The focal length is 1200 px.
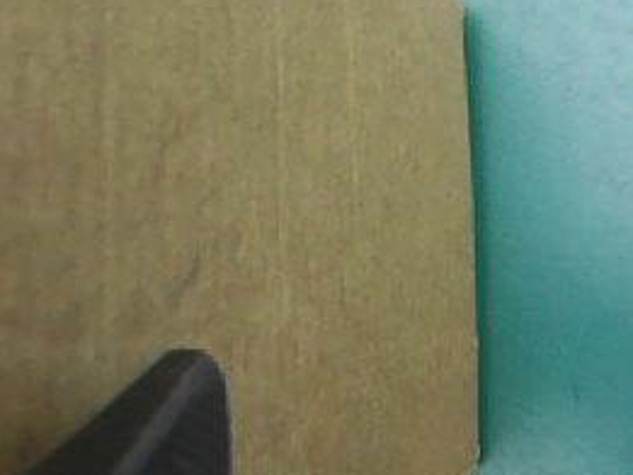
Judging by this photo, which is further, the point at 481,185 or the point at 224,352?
the point at 481,185

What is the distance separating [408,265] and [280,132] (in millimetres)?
60

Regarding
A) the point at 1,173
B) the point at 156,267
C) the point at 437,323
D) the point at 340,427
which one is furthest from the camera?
the point at 437,323

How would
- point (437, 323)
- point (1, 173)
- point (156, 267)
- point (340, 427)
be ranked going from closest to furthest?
point (1, 173) → point (156, 267) → point (340, 427) → point (437, 323)

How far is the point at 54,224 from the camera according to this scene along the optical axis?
126mm

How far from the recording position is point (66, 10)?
127 millimetres

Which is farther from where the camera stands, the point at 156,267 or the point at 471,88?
the point at 471,88

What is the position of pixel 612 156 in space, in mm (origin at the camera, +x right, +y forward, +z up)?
(63, 252, 17)

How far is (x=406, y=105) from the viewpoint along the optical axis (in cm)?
22.4

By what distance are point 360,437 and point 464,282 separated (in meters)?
0.06

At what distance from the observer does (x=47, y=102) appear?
124 mm

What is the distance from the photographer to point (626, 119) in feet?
0.82

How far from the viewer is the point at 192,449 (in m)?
0.11

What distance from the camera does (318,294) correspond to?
18.5 cm

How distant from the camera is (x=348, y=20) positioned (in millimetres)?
197

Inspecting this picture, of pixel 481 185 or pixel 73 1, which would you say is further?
pixel 481 185

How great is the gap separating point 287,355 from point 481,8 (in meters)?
0.12

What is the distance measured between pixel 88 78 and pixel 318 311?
0.217 feet

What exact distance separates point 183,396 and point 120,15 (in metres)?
0.05

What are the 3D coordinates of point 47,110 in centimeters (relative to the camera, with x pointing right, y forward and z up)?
(-2.7, 12.4, 1.3)

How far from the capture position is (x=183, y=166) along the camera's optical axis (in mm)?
148

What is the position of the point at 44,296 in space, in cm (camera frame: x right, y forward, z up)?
(-2.7, 12.4, -0.6)

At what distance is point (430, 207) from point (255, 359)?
0.264ft
